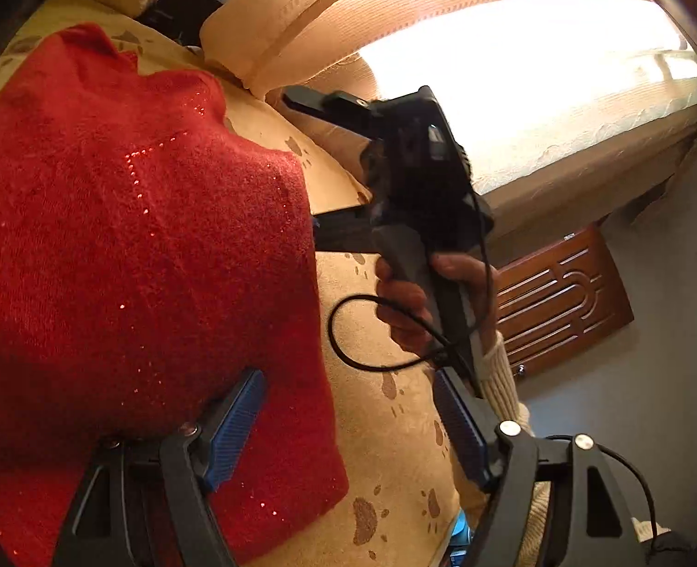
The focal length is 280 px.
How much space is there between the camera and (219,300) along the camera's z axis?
104 millimetres

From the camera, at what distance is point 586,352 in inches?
57.42

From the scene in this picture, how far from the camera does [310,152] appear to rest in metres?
0.435

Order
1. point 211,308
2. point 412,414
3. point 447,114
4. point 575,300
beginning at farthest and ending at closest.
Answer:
point 575,300
point 447,114
point 412,414
point 211,308

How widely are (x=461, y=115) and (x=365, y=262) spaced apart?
38.3 centimetres

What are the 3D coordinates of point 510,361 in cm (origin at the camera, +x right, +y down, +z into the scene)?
(117.4, 54.6, 175.2)

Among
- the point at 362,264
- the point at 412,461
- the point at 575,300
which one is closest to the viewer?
the point at 412,461

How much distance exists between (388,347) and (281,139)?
0.324 metres

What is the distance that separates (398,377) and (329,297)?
151 millimetres

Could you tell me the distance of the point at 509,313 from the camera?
70.98 inches

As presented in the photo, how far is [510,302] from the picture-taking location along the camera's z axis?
1807mm

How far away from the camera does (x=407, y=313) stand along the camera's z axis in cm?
16.3

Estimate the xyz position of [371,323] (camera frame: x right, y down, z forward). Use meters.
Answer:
(0.029, 0.050, 0.349)

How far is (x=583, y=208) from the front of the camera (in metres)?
0.769

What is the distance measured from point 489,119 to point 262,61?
0.488 metres

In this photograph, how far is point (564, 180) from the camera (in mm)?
604

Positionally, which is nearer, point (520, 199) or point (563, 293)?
point (520, 199)

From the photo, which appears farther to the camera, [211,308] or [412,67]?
[412,67]

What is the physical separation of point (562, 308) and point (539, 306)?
186mm

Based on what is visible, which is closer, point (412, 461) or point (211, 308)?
point (211, 308)

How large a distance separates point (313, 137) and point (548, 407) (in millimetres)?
2176

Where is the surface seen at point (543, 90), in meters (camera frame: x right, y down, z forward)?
(0.422, -0.428, 0.397)

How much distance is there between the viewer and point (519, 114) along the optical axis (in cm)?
46.1
